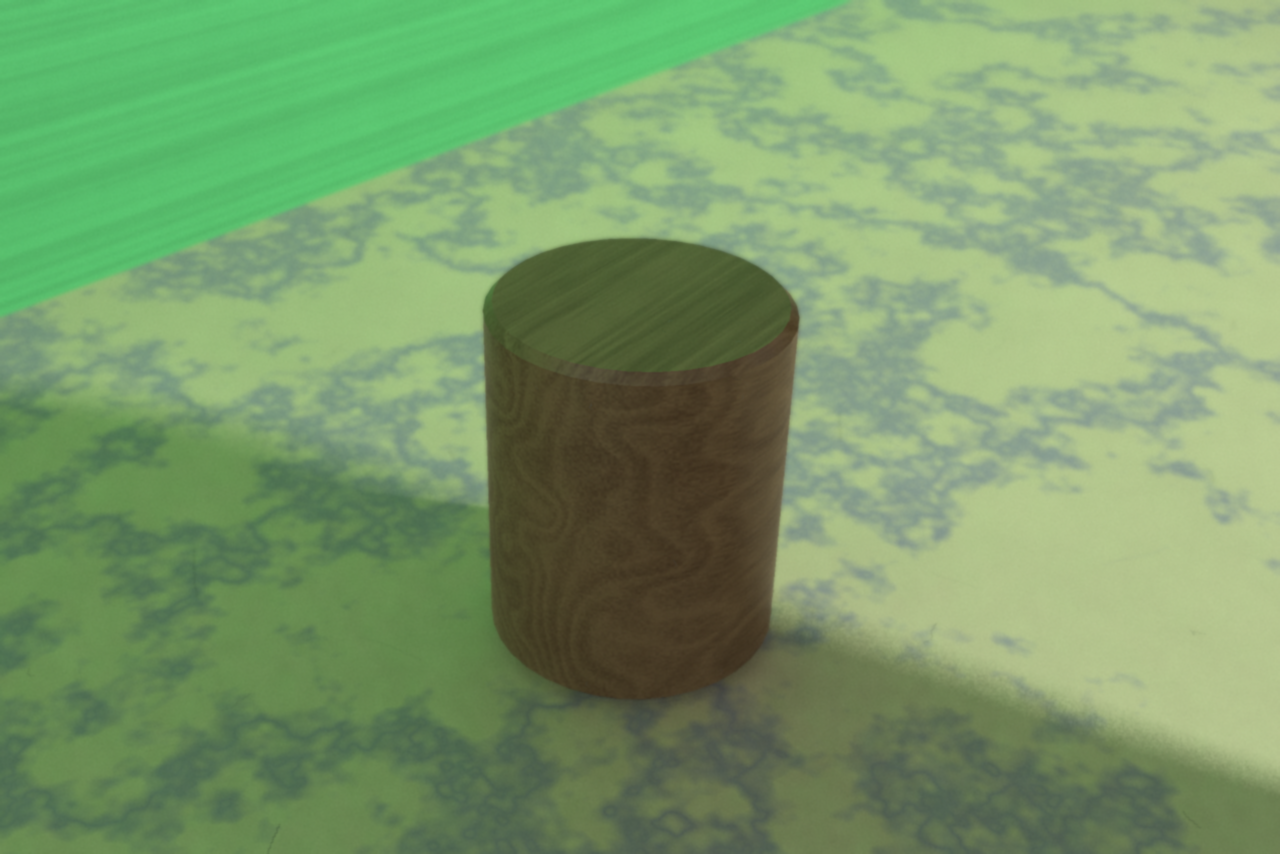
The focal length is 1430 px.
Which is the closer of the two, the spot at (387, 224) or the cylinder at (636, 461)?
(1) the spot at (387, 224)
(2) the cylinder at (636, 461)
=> (2)
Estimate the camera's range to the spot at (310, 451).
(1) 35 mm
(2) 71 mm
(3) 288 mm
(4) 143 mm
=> (3)
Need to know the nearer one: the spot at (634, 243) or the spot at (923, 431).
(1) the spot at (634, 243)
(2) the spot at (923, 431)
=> (1)
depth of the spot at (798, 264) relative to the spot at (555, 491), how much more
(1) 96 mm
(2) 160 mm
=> (2)
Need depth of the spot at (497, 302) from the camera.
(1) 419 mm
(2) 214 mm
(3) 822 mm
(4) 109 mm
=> (2)
